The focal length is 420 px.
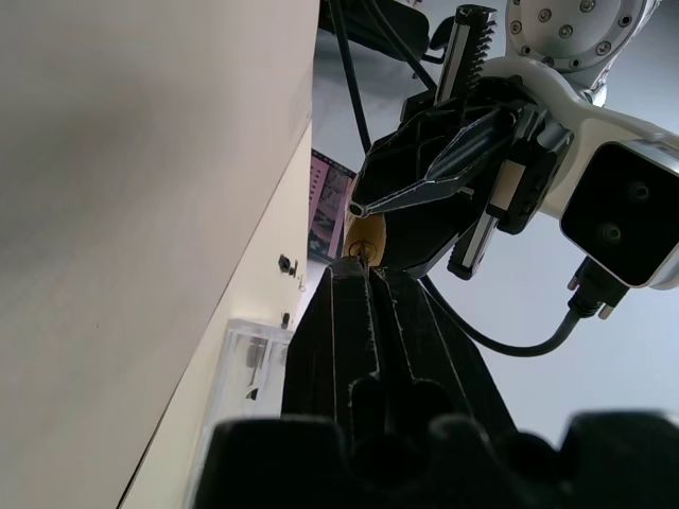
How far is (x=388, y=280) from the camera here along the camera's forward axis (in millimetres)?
80

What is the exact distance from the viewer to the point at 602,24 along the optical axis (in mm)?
170

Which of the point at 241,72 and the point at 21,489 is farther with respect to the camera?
the point at 241,72

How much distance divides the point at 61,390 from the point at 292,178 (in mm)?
427

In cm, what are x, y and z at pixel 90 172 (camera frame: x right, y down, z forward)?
(-10.2, -3.4, 17.4)

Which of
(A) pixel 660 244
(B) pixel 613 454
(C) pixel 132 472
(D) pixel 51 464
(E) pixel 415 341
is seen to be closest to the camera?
(B) pixel 613 454

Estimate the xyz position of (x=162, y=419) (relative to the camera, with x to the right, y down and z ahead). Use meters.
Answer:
(-0.129, 0.125, 0.314)

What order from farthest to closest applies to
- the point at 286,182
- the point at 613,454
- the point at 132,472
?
1. the point at 286,182
2. the point at 132,472
3. the point at 613,454

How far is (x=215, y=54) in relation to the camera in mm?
257

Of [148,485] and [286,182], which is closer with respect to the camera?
[148,485]

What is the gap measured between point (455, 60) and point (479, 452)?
0.123 metres

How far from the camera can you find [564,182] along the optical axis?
0.160m

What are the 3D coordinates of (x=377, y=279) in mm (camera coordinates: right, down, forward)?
(9, 5, 83)

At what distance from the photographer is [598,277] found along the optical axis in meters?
0.168

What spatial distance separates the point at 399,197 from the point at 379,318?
47mm

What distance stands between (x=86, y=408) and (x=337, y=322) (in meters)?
0.202

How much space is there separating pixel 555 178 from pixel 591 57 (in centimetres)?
6.3

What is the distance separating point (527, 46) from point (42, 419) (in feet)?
0.876

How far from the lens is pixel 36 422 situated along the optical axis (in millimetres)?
176

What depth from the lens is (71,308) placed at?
18.1 cm

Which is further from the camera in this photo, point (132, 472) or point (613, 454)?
point (132, 472)

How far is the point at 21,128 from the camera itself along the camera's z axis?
0.138m

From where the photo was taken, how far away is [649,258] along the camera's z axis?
138 mm
